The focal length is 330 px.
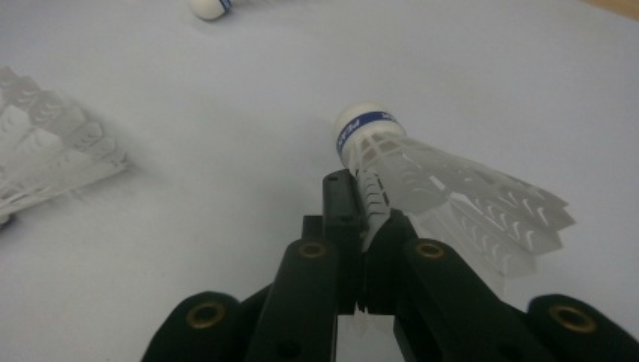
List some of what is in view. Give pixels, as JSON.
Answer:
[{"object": "shuttlecock", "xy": [443, 184]}]

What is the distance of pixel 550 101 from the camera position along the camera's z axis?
225 millimetres

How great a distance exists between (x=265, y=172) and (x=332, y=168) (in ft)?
0.125

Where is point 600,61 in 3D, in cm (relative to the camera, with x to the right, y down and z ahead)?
(21.1, -9.0, 24.4)

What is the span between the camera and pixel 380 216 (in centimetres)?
8.5

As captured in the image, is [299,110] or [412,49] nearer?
[299,110]

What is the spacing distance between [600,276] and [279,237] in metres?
0.174

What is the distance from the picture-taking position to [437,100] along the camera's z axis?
218mm

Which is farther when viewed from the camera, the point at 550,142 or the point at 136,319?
the point at 550,142

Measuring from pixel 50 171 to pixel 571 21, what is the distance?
0.361 m

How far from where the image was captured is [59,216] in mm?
166

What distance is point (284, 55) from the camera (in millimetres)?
224

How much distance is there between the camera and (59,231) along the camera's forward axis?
163mm

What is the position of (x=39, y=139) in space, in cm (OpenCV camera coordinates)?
(-11.0, -1.6, 12.8)

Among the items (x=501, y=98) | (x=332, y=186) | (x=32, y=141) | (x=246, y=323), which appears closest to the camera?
(x=246, y=323)

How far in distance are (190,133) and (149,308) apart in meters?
0.096

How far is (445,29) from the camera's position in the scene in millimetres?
247

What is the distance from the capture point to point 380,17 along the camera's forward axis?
24.6cm
